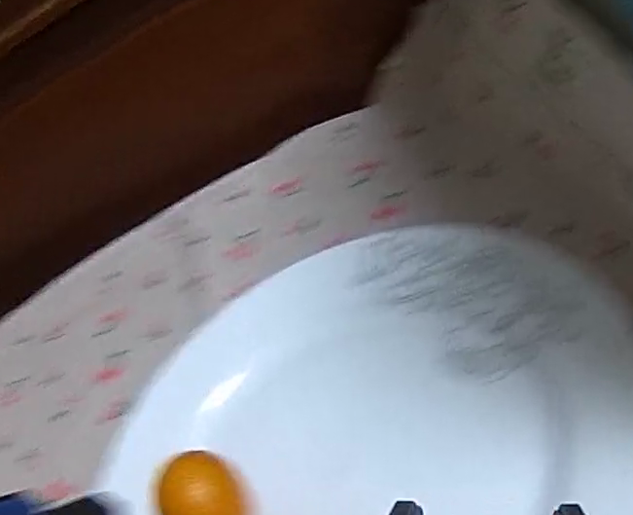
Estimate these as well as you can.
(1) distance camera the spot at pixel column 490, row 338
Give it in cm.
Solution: 23.7 centimetres
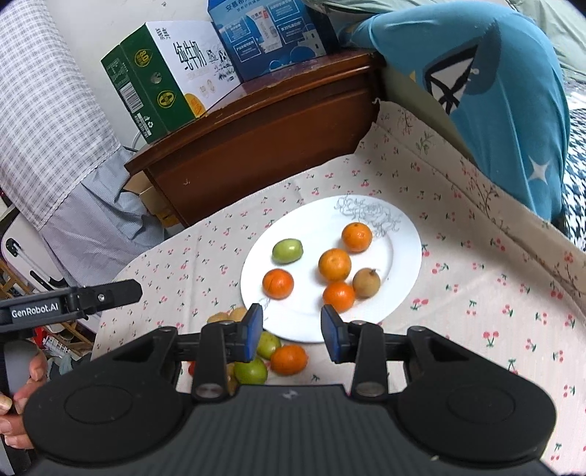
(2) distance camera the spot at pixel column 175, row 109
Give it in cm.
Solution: 37.9 centimetres
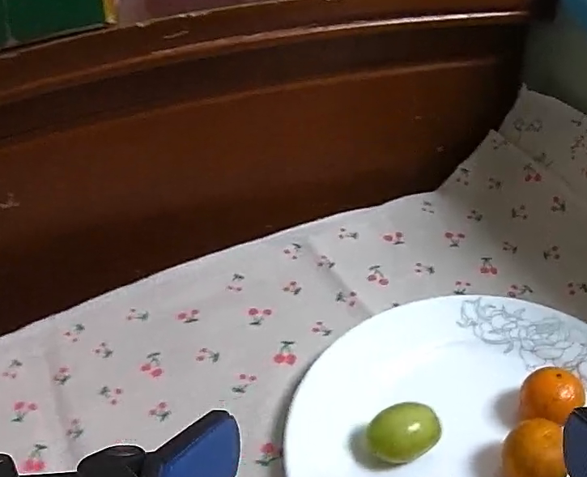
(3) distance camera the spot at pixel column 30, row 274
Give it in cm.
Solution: 40.4 centimetres
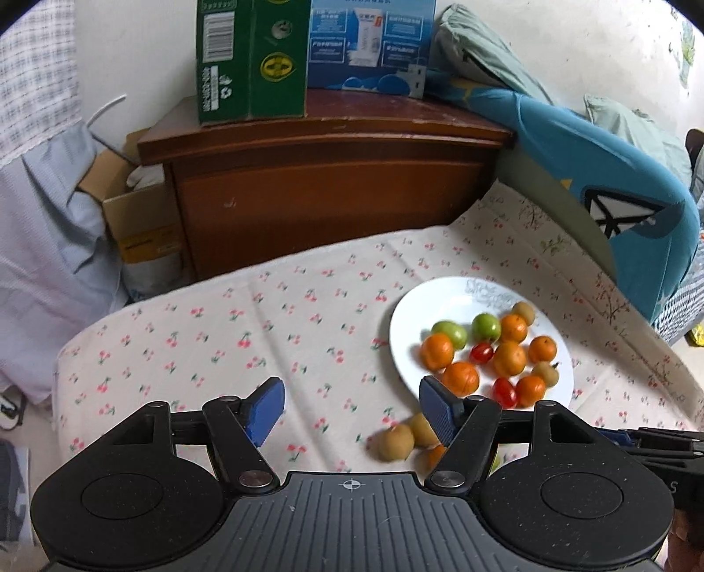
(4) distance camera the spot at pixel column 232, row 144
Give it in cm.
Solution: 29.8 centimetres
